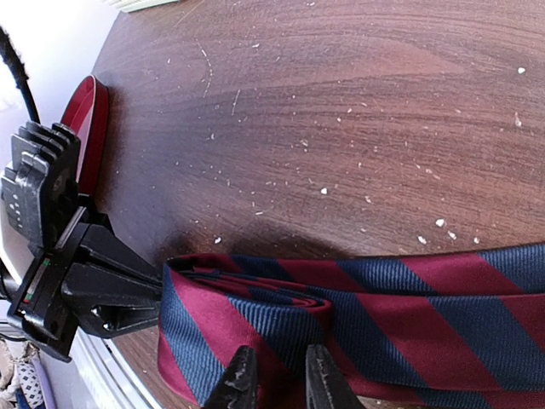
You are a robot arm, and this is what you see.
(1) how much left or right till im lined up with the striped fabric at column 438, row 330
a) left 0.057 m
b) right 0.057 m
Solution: b
